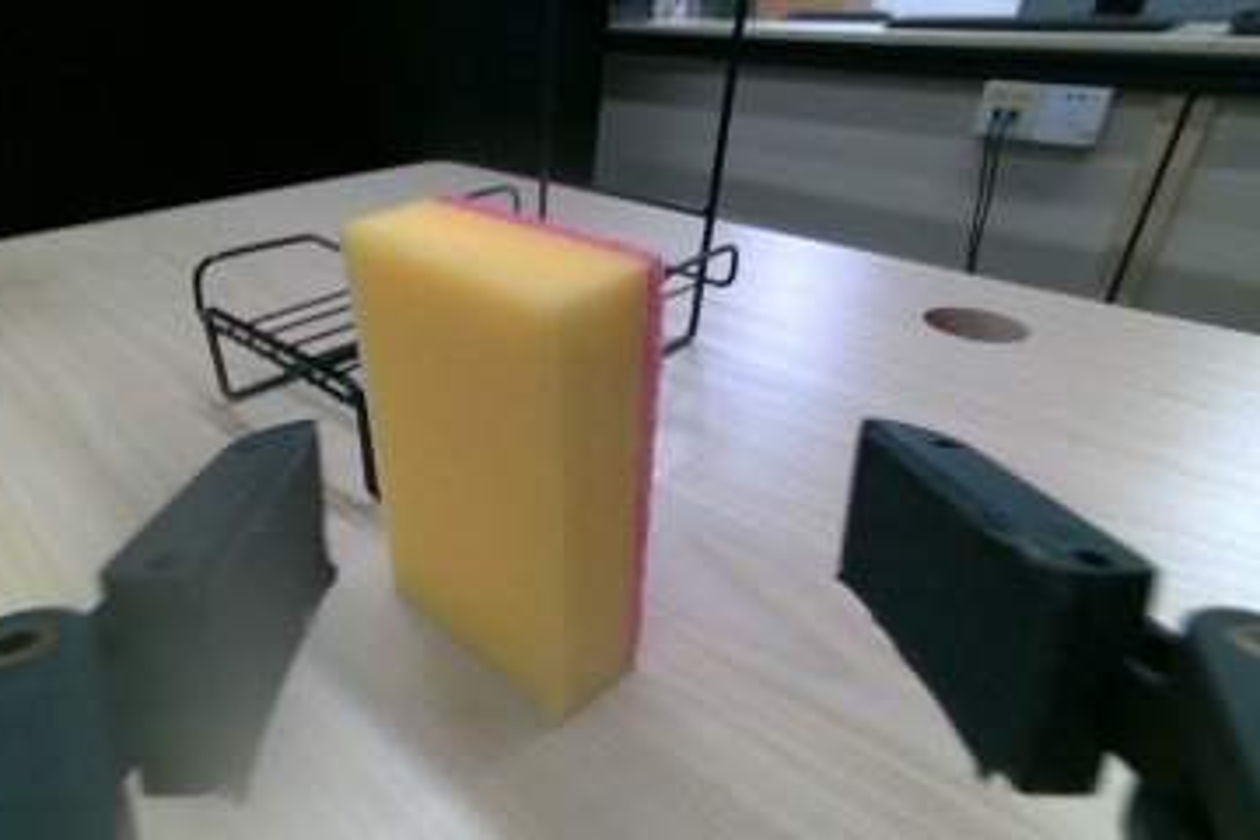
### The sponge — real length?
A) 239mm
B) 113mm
B

